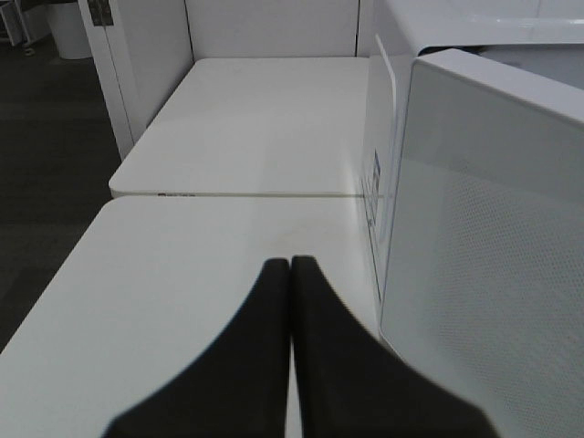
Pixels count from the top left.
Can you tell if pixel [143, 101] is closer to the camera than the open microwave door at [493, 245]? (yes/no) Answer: no
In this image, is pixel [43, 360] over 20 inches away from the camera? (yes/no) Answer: no
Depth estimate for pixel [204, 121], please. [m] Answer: approximately 0.812 metres
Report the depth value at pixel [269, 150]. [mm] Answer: approximately 713 millimetres
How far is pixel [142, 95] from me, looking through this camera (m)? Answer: approximately 0.805 metres
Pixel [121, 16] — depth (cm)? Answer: approximately 71.9 centimetres
